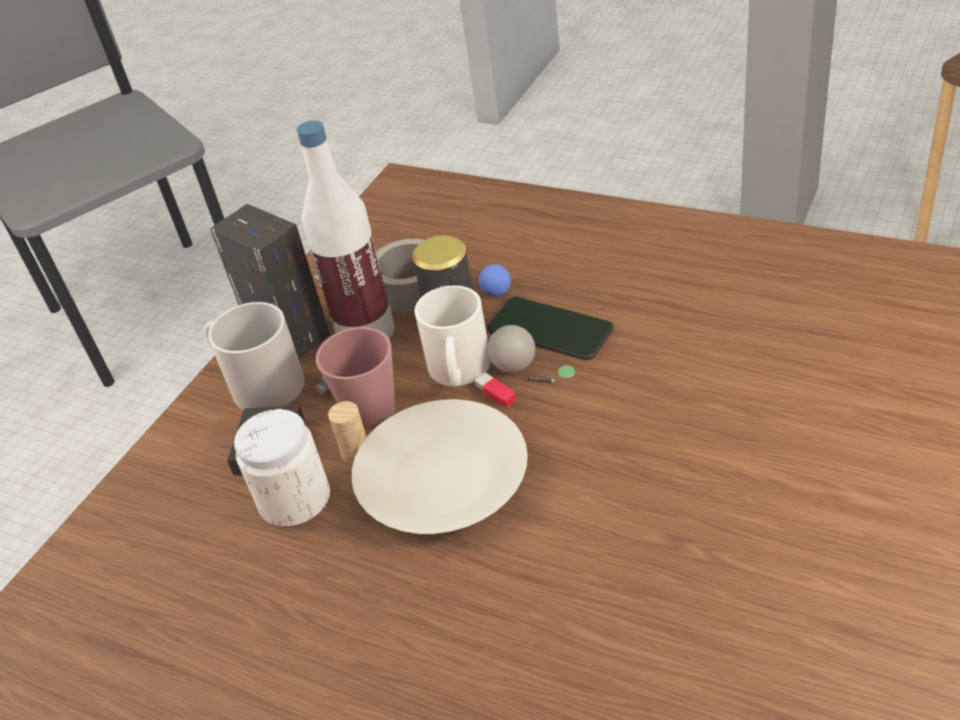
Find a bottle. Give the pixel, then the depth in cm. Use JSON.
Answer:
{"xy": [341, 241], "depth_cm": 121.4}

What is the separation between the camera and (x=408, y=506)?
44.17 inches

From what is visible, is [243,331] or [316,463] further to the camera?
[243,331]

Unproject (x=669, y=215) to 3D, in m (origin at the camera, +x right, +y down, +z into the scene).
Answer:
(0.264, -0.201, 1.453)

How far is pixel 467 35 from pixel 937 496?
2.20m

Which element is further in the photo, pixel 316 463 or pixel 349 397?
pixel 349 397

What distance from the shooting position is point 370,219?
154.4 centimetres

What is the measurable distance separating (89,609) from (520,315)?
60.6cm

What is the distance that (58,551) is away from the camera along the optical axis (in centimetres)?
114.6

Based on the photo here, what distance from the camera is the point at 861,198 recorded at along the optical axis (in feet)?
8.48

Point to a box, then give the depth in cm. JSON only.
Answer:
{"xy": [272, 271], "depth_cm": 123.8}

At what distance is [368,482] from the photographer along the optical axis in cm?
113.9

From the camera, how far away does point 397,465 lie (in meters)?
1.17

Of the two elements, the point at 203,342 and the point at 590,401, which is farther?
the point at 203,342

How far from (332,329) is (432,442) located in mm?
264

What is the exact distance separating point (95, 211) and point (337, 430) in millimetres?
2164

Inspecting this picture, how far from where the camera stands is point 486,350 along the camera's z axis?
125.5cm

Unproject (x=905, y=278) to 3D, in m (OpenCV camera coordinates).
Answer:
(0.527, -0.101, 1.291)

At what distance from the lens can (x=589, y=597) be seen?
3.321 ft
